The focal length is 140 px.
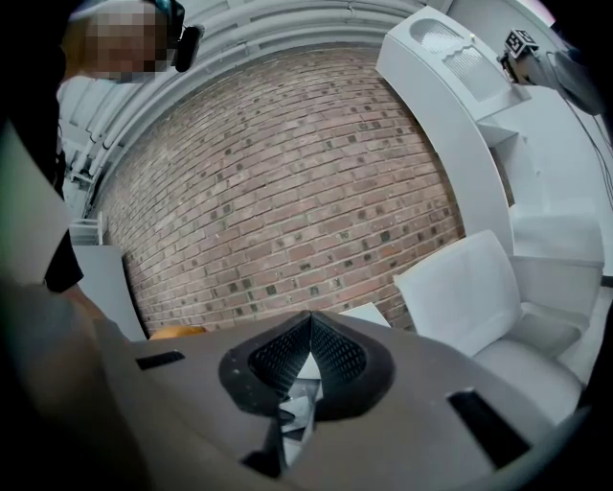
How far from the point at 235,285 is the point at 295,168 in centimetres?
59.4

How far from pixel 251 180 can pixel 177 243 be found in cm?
53.9

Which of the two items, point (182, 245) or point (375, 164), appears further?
point (182, 245)

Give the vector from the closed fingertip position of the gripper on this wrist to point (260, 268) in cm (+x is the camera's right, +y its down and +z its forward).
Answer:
(-20.4, 5.6, 49.8)

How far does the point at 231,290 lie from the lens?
61.6cm

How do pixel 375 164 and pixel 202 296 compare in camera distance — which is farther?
pixel 202 296

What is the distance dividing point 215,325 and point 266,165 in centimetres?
84.2

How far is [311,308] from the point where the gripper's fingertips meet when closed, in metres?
0.538

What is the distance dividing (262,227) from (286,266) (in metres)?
0.193

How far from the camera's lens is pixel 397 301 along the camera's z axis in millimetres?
570

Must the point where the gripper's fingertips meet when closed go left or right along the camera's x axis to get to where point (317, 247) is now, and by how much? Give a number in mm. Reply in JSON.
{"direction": "right", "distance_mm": 43}

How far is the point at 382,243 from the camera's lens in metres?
0.571

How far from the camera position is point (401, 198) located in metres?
0.562

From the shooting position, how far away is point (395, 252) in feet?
1.864

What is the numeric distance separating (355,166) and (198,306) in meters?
1.046

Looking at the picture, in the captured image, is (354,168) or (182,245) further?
(182,245)

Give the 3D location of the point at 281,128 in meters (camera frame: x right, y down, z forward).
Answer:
(-0.134, -0.559, 0.588)

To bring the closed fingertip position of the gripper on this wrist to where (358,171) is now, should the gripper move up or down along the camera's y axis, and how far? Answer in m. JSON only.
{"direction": "up", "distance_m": 0.369}

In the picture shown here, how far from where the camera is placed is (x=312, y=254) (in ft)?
1.937

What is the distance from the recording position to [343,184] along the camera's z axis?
0.577m

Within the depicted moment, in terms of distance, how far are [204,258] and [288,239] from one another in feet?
1.449

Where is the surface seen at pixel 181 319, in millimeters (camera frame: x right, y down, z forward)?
(-768, 459, 645)

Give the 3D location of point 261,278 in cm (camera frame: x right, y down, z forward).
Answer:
(-20.4, 15.2, 60.5)

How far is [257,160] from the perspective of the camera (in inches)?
23.52

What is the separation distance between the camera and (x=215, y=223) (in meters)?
0.614
